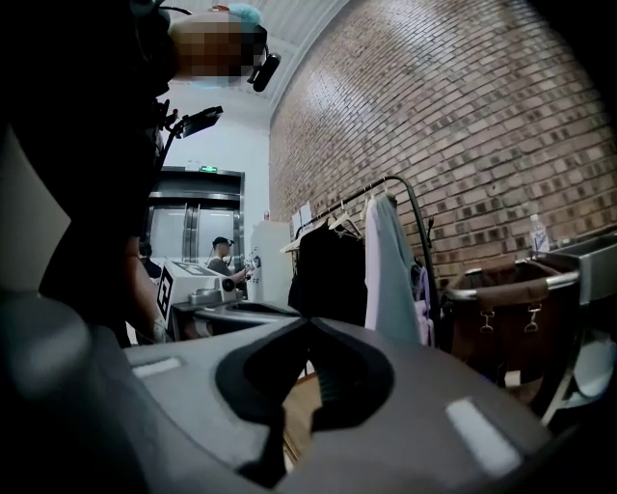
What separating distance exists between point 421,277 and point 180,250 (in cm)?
320.7

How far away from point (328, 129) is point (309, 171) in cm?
48.8

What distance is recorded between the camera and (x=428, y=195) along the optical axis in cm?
60.3

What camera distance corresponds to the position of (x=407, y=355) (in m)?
0.051

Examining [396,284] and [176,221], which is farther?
[176,221]

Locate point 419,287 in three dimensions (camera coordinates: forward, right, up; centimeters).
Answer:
(45.4, 40.0, -14.6)

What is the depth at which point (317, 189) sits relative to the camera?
1434 millimetres

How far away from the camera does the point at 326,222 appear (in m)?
0.875

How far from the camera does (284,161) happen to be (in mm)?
2199

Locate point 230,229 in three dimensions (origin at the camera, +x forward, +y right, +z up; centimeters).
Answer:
(255.3, -151.7, 34.6)

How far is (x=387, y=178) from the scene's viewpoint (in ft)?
1.943

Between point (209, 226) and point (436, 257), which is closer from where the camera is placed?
point (436, 257)

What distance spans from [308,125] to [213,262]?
6.686ft

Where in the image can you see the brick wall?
[464, 116]

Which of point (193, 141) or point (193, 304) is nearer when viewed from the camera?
point (193, 304)

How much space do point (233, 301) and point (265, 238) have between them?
65.25 inches

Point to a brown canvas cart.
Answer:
[511, 310]

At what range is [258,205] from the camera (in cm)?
272.5

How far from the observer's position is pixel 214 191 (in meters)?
2.461
